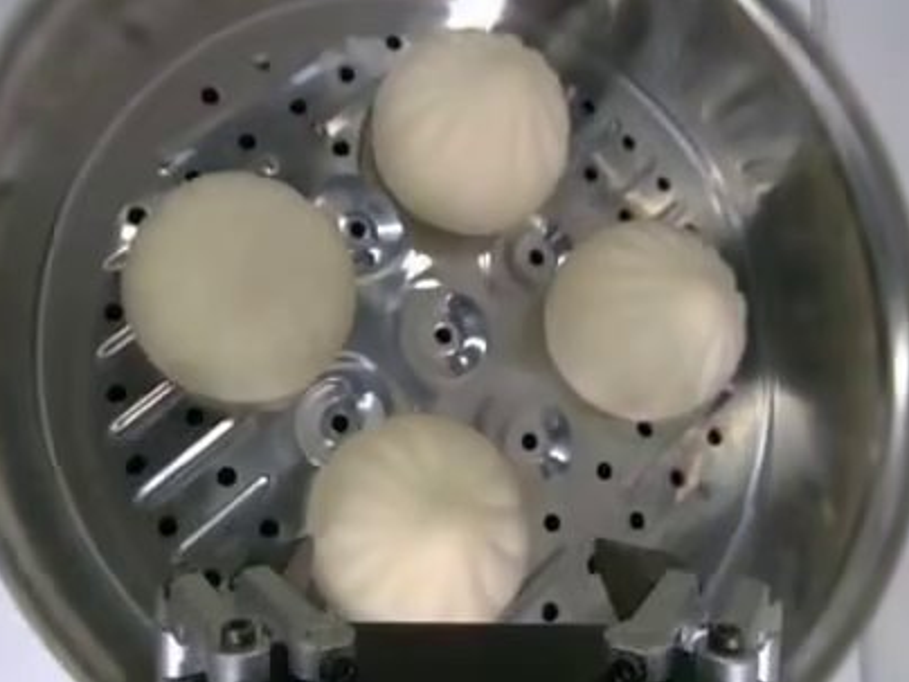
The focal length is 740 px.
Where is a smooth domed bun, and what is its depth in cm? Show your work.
Position in the image: (471, 113)
Edge pixels: (470, 32), (470, 232)
Apparent size = 232 - 32 = 200 px
True size ≈ 6.9 cm
Depth = focal length × true size / apparent size = 740 × 6.9 / 200 = 25.5 cm
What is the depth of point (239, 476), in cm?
25.5
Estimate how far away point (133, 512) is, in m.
0.245
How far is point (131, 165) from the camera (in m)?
0.261
